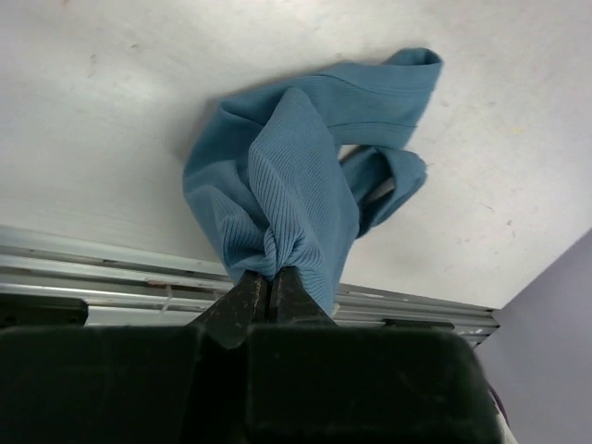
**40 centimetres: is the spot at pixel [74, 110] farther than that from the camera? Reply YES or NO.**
NO

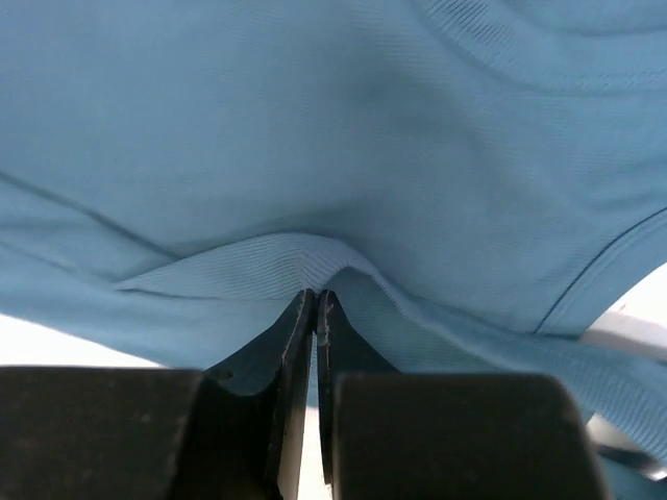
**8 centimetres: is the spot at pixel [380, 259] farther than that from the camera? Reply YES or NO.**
YES

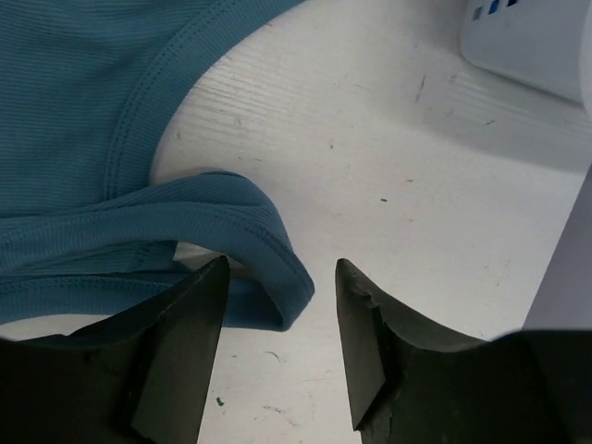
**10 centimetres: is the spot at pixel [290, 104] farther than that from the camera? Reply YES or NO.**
YES

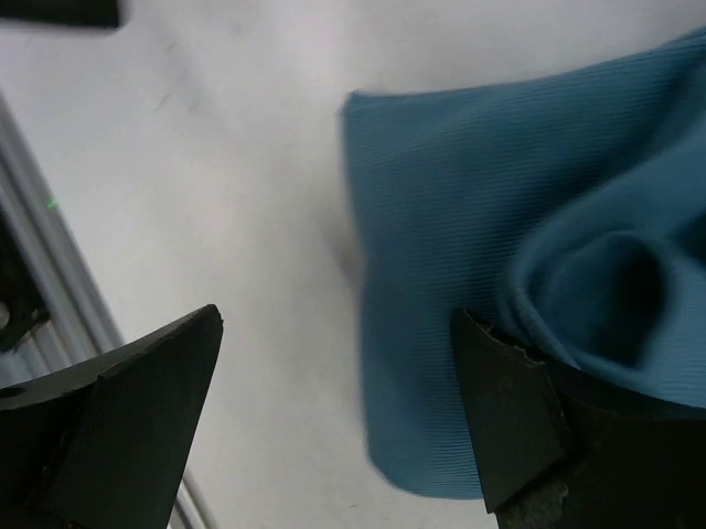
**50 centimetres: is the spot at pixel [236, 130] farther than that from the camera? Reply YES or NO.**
NO

